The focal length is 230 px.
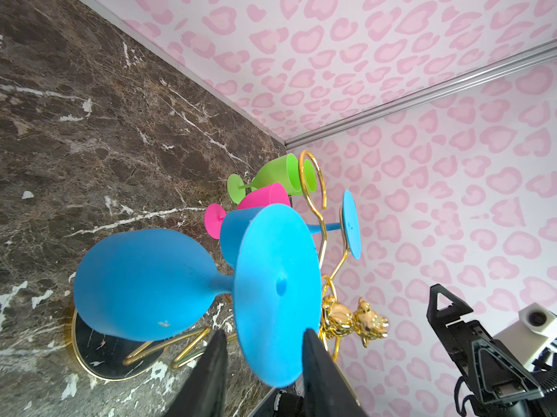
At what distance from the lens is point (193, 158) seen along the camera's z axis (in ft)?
1.588

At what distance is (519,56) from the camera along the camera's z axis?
67.5 centimetres

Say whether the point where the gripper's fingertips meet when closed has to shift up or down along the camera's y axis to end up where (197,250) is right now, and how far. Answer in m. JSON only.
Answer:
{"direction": "up", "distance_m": 0.023}

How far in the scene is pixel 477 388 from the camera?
0.312 m

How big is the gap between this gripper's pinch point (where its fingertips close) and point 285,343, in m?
0.020

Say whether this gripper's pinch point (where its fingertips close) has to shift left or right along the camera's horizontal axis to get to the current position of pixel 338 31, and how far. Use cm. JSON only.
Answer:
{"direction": "right", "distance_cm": 13.5}

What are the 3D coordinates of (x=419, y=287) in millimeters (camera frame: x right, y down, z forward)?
(444, 236, 774)

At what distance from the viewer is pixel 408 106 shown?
2.646ft

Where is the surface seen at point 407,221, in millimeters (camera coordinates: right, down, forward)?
(421, 41, 802)

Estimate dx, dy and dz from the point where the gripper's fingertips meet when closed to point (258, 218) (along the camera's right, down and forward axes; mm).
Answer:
(-2, -47, 8)

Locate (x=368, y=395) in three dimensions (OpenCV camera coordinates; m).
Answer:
(0.299, 0.590, 0.809)

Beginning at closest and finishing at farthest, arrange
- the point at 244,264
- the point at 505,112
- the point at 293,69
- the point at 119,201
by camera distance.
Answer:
the point at 244,264 → the point at 119,201 → the point at 293,69 → the point at 505,112

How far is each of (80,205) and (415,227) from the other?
0.864 meters

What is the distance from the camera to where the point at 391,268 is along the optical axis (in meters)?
0.814

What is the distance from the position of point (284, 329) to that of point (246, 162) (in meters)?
0.585

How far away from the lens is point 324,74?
63.7 cm

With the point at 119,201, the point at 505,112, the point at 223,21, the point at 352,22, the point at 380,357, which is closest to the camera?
the point at 119,201

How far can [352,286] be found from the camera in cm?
86.4

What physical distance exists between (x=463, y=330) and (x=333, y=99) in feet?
2.081

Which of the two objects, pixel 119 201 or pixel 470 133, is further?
pixel 470 133

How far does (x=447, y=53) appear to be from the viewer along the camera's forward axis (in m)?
0.641

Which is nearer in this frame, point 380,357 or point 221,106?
point 221,106

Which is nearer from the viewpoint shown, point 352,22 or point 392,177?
point 352,22

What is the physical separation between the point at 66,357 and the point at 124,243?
0.220 meters

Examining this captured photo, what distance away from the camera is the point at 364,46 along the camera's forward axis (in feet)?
1.864

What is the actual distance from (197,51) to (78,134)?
31.5 cm

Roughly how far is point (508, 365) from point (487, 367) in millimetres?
25
